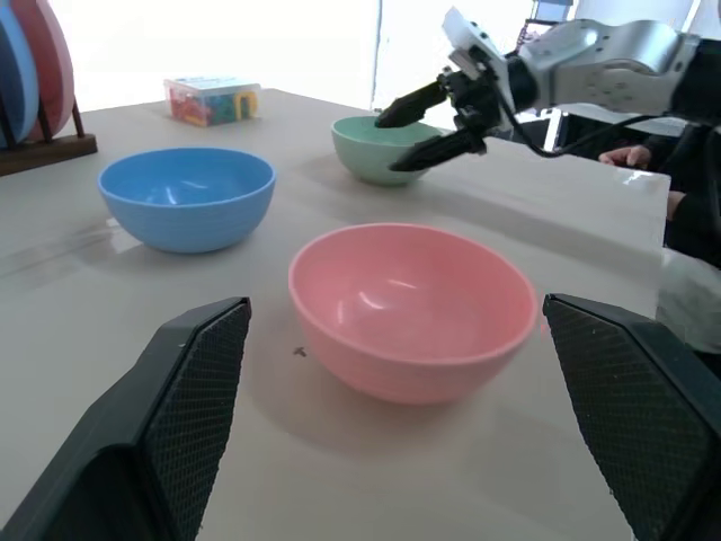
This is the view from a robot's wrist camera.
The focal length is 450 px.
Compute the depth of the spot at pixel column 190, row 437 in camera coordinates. 0.070 m.
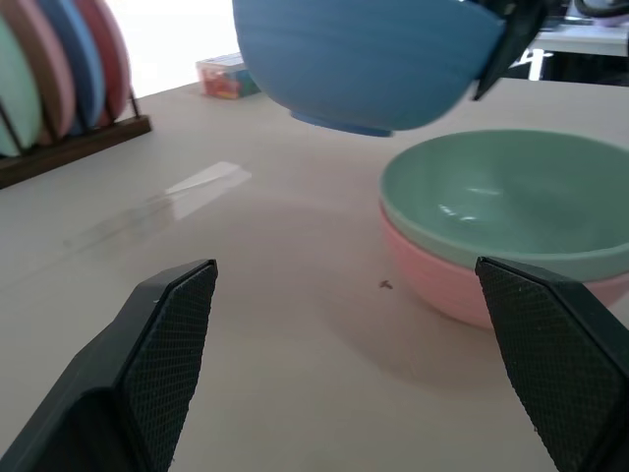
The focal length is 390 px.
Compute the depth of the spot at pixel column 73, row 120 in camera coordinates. 0.476 m.
